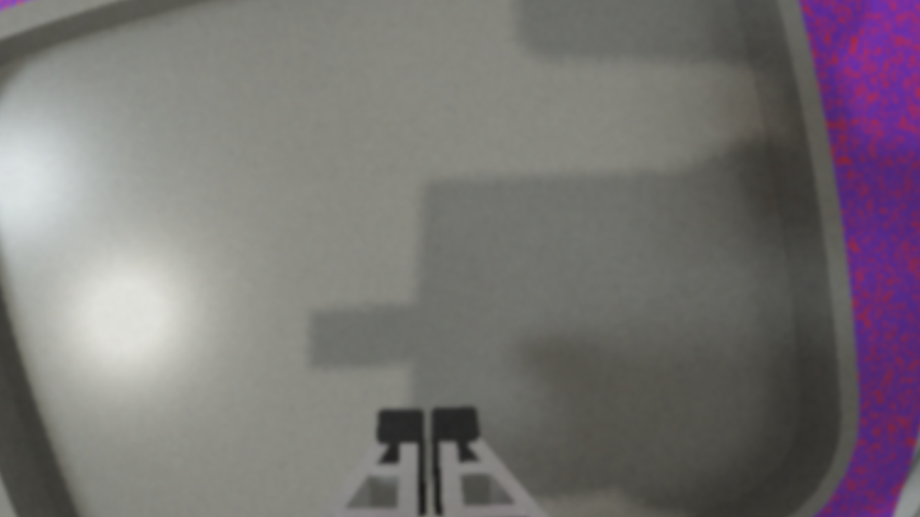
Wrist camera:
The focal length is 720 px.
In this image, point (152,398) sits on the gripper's left.
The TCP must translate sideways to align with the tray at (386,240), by 0.008 m to the left.
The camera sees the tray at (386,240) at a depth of 0.148 m.
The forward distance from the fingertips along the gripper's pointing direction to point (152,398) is 0.038 m.
